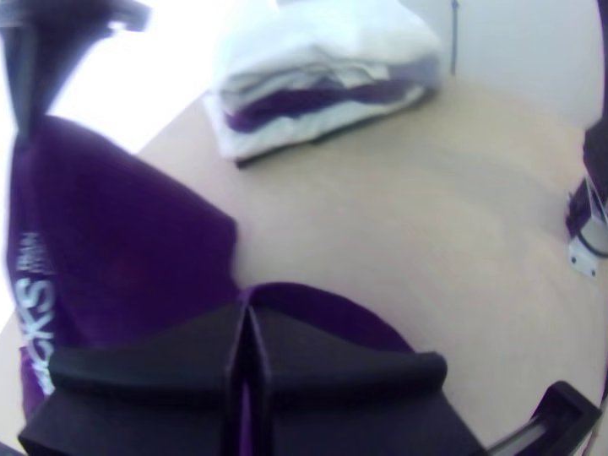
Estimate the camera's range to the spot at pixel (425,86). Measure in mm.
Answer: 355 millimeters
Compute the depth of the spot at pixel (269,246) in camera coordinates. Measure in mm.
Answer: 291 millimeters
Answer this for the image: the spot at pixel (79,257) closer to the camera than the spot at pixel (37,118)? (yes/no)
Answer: no
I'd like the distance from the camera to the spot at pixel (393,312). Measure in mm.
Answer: 234 millimeters
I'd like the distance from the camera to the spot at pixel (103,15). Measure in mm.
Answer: 97 millimeters
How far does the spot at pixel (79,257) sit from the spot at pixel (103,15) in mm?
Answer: 139 millimeters
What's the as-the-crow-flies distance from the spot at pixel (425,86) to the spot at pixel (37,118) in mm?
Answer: 430 millimeters
